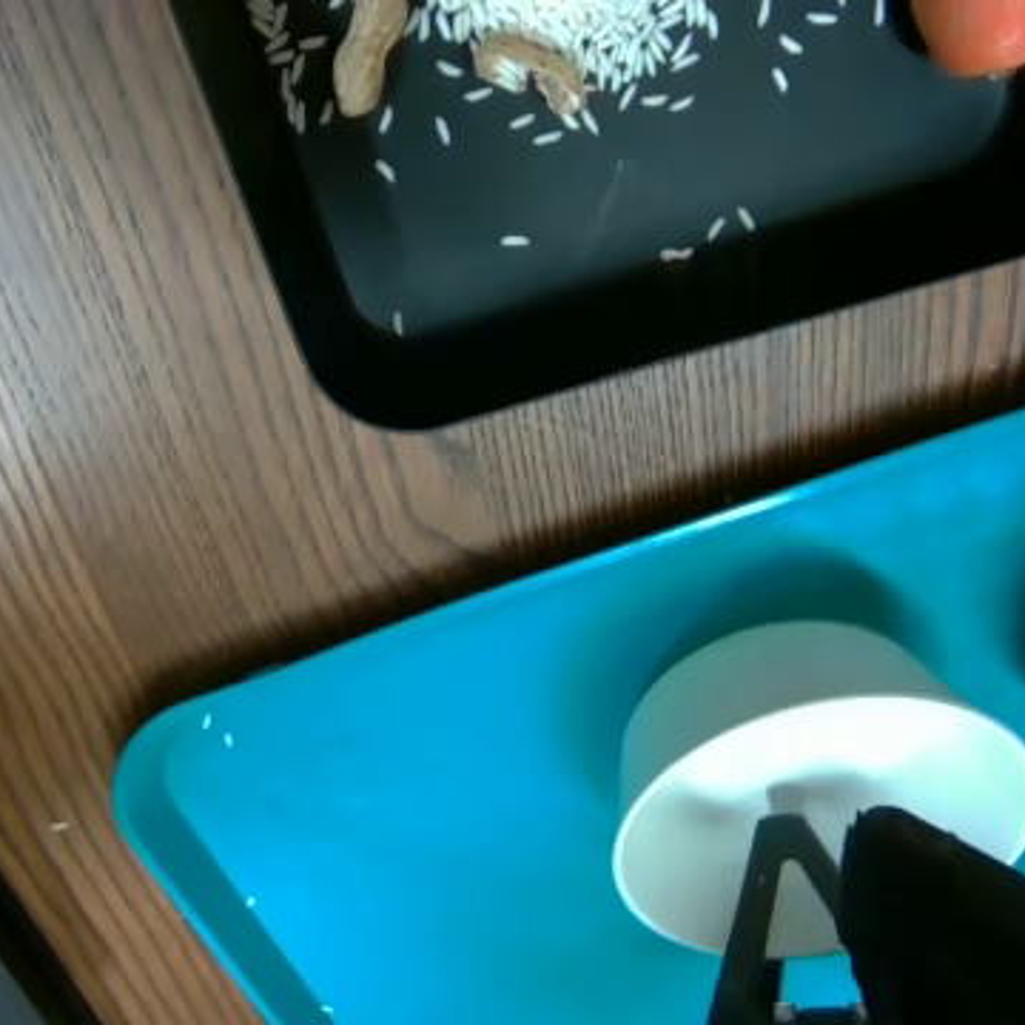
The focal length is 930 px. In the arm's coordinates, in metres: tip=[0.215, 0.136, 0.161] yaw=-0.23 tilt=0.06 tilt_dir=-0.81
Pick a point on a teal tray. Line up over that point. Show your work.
Teal tray: at (365, 801)
Where the gripper would land: (372, 353)
Error right in the picture ≈ -0.003 m
Error up in the picture ≈ -0.167 m
Picture right, in the arm's axes = (cos(yaw), sin(yaw)) = (cos(-0.23), sin(-0.23)) = (0.974, -0.228)
Picture up, in the arm's axes = (-sin(yaw), cos(yaw)) = (0.228, 0.974)
Move = error right · picture right + error up · picture up = -0.003 · (0.974, -0.228) + (-0.167) · (0.228, 0.974) = (-0.041, -0.162) m
New position = tip + move = (0.215, 0.136) + (-0.041, -0.162) = (0.174, -0.026) m
Length of the move = √((-0.041)² + (-0.162)²) = 0.167 m
Lined up before moving (within 0.02 m)? 0.167 ≥ 0.02, so no
